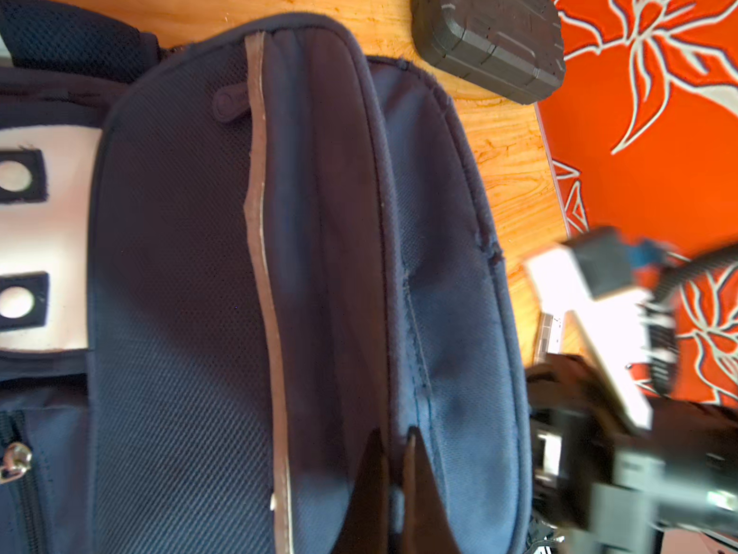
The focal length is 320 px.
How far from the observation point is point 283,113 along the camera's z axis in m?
0.124

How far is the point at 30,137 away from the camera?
179 mm

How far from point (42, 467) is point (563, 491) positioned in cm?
24.4

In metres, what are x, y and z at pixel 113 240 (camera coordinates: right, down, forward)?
(-0.121, -0.017, 0.162)

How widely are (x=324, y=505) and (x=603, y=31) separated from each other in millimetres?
696

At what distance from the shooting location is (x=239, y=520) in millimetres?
124

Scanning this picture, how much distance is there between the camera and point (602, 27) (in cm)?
47.2

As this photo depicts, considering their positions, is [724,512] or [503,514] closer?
[503,514]

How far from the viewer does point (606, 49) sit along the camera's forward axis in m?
0.477

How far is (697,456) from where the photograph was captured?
0.141 meters

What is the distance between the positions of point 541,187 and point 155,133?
0.536 m

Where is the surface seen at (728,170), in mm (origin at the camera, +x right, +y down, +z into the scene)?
(511, -140, 405)

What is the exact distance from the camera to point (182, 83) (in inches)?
6.05

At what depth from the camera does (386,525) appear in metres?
0.064

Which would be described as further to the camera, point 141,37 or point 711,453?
point 141,37

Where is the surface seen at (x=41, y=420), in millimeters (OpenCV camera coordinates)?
(-148, 61, 161)

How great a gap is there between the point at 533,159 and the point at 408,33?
27.6 cm

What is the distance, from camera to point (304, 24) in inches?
4.78

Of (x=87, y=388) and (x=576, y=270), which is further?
(x=87, y=388)

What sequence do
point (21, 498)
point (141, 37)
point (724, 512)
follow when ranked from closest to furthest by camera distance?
point (724, 512), point (21, 498), point (141, 37)

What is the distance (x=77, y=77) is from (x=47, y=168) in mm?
61

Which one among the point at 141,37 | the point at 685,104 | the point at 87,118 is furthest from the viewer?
the point at 685,104

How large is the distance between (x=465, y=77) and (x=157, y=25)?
350 mm
